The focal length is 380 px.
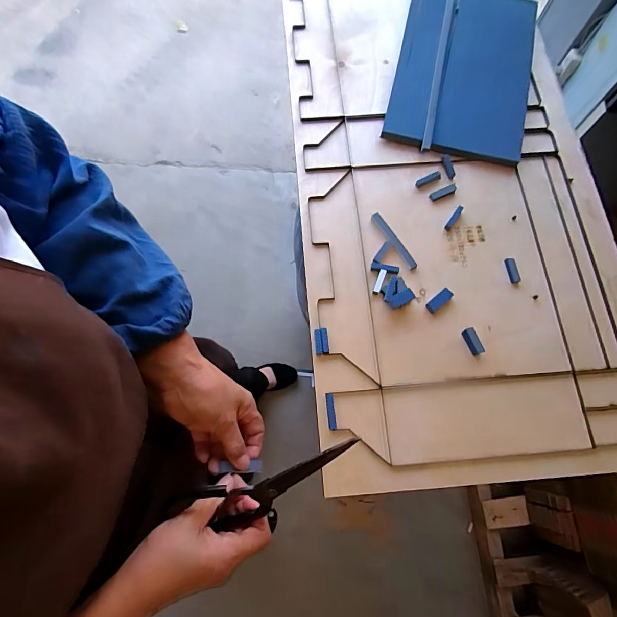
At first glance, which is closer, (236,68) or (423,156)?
(423,156)

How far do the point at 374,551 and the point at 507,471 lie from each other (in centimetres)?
94.9

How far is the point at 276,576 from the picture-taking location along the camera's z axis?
1295 mm

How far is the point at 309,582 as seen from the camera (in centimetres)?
127.0

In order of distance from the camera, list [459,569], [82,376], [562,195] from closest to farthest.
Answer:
[82,376] < [562,195] < [459,569]

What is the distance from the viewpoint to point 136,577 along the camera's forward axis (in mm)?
308

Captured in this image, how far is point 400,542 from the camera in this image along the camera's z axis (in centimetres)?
122.3

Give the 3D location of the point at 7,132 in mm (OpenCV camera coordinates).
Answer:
(-222, -129, 281)

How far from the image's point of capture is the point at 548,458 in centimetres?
48.7

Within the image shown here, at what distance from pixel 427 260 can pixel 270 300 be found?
970 mm

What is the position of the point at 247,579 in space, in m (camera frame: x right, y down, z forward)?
(-0.210, 0.936, 1.316)

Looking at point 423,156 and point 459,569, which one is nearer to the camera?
point 423,156

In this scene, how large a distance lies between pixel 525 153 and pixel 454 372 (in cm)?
38.9

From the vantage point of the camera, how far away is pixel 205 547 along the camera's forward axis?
32.3 centimetres

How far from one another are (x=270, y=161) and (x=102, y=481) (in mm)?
1607

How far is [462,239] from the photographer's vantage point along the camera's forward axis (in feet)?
1.917

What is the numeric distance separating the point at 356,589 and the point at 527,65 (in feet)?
4.775

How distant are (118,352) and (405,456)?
370mm

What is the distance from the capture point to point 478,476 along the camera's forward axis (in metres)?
0.479

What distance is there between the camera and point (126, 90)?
1861mm

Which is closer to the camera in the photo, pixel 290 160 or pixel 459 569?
pixel 459 569

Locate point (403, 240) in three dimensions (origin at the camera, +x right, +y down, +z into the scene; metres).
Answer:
(0.145, -0.104, 0.584)

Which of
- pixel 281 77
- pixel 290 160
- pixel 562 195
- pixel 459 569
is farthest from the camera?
pixel 281 77
